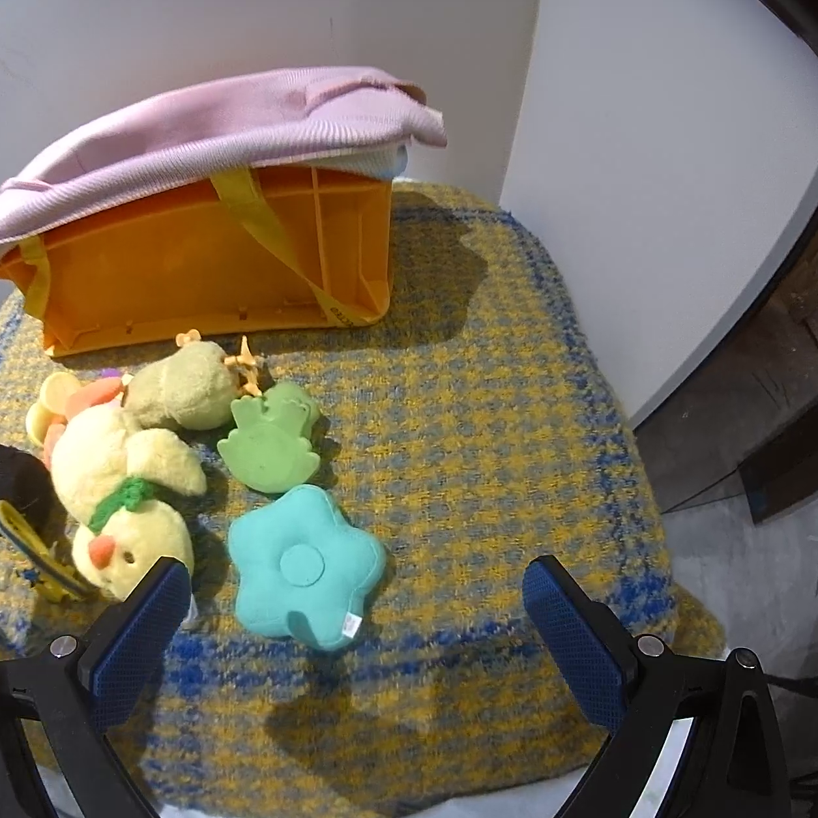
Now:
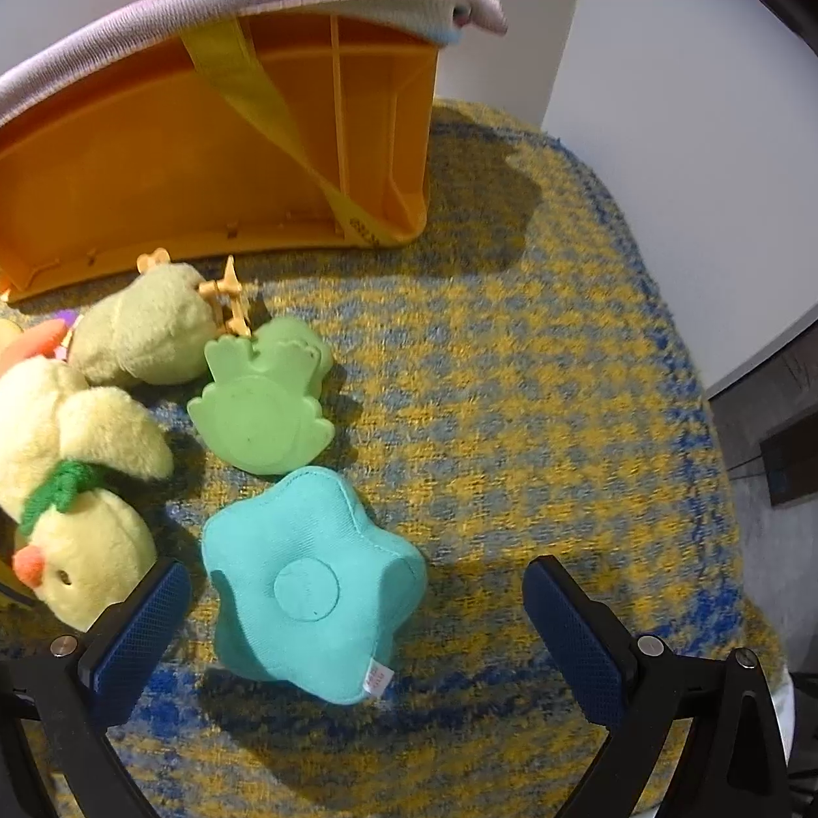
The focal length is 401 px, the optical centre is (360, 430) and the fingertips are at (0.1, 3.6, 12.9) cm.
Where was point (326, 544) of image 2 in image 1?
[315, 534]
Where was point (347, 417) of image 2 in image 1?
[330, 453]
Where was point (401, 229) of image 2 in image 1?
[369, 312]
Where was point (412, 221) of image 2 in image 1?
[378, 306]
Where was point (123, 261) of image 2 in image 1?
[156, 332]
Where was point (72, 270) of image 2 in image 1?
[111, 335]
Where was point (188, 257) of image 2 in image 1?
[210, 333]
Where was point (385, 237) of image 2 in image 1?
[357, 320]
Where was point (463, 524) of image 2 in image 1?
[414, 526]
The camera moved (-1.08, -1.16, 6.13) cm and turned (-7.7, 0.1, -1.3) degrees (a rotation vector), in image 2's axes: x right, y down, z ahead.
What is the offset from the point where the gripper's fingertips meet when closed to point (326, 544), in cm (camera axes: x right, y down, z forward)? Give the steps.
Match in image 1: (315, 534)
Lens distortion: small
Corrected for the turn = (315, 534) rotated by (7.7, -0.1, 1.3) degrees = (314, 477)
Shift in y = 477 - 544 = -67 px
Pixels from centre = 477 - 430 = 47 px
Depth = (focal length * move down - pixels from centre * move ahead) / shift = (401 * (-1.16) - 47 * 6.13) / (-67) = (-465.16 - 288.11) / (-67) = -753.27 / (-67) = 11.2 cm
Right of the camera = (x - centre x) * depth / focal length = (326 - 360) * 11.2 / 401 = -0.9 cm
Down from the camera = (y - centre y) * depth / focal length = (544 - 430) * 11.2 / 401 = 3.2 cm
Offset = (right, down, depth) - fingertips = (-0.9, 3.2, 11.2) - (0.1, 3.6, 12.9) = (-1.0, -0.4, -1.7) cm
Between the fingers? yes
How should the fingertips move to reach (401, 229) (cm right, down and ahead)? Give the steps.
Match in image 1: (369, 312)
Lens distortion: too large to triangulate
Estimated depth ~ 17.3 cm
Right of the camera ~ 2.0 cm
Down from the camera ~ -9.5 cm
Offset = (right, down, depth) - fingertips = (2.0, -9.5, 17.3) - (0.1, 3.6, 12.9) = (1.9, -13.1, 4.4) cm
Between the fingers? no
